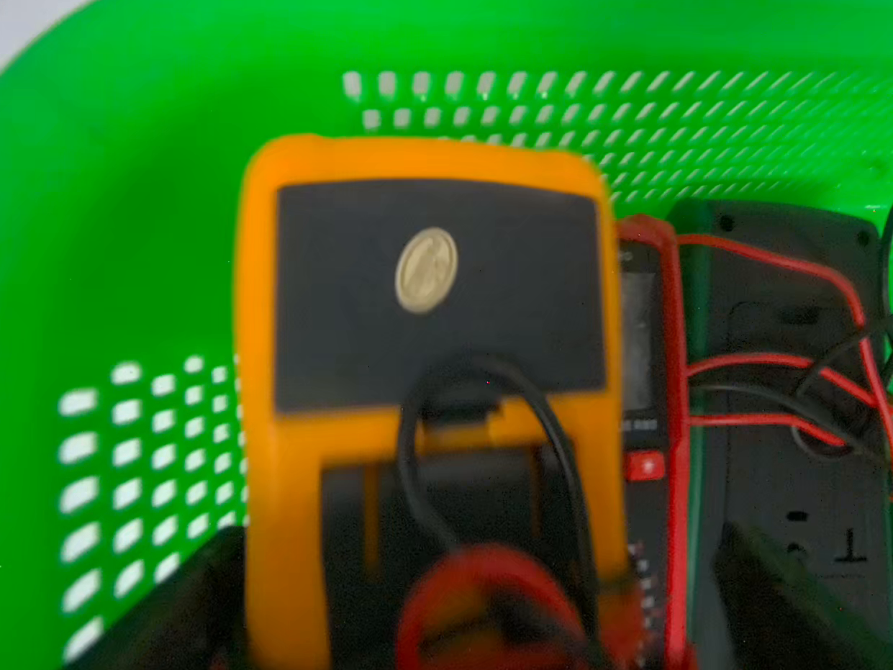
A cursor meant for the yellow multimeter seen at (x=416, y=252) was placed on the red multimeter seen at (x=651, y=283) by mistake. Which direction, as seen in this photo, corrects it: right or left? left
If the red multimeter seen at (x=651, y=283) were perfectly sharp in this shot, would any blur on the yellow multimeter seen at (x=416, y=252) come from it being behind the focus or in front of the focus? in front of the focus
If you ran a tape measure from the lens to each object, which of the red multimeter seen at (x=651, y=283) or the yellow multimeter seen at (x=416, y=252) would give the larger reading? the red multimeter
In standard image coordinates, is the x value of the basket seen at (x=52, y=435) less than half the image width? yes
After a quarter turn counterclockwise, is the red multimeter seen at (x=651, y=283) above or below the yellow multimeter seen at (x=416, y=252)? above
